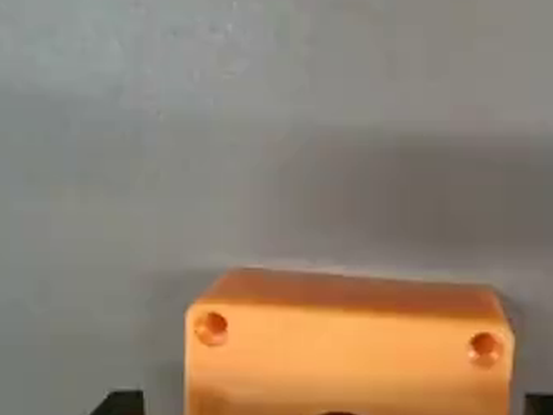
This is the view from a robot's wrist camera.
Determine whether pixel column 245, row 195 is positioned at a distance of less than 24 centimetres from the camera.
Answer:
Yes
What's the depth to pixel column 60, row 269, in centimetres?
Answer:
19.3
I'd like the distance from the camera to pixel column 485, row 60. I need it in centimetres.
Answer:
16.4
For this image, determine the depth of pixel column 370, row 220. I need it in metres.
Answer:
0.176
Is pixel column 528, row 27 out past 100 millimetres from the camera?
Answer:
Yes
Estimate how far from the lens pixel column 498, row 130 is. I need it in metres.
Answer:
0.166
